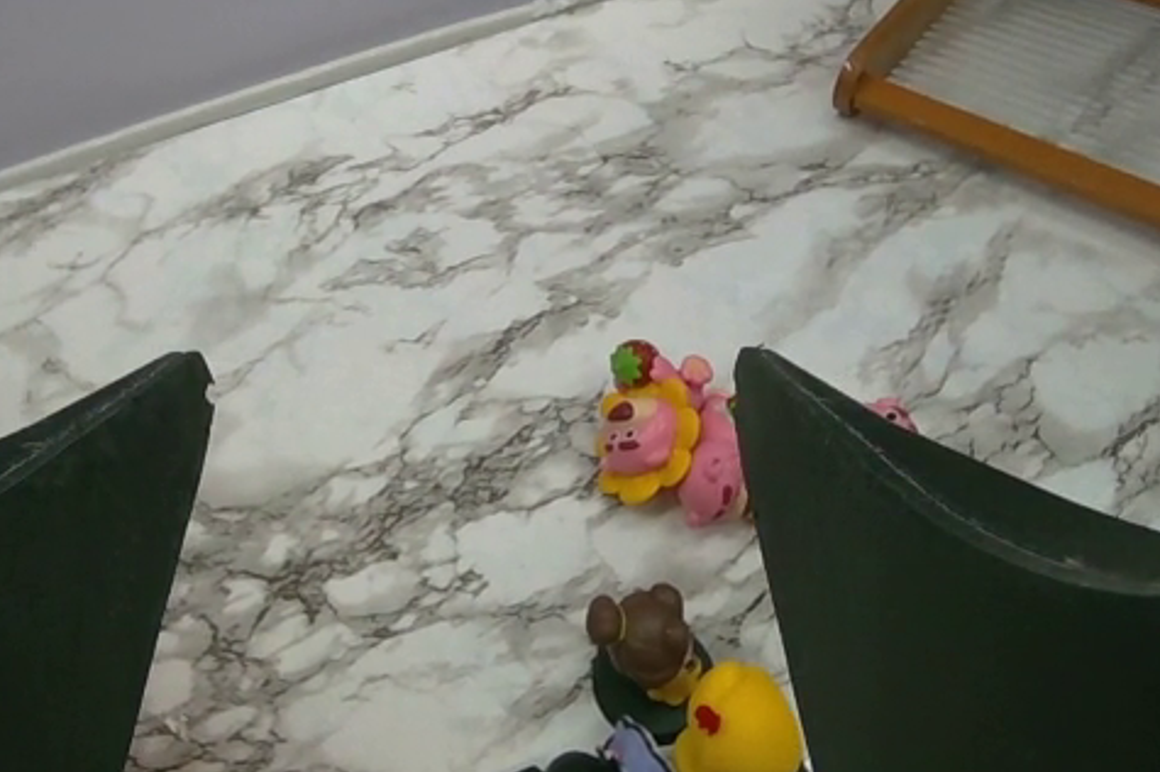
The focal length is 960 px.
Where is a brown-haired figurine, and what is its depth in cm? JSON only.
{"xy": [650, 663], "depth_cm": 32.8}
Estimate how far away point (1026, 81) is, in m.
0.551
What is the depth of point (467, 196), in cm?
55.0
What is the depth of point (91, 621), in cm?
10.8
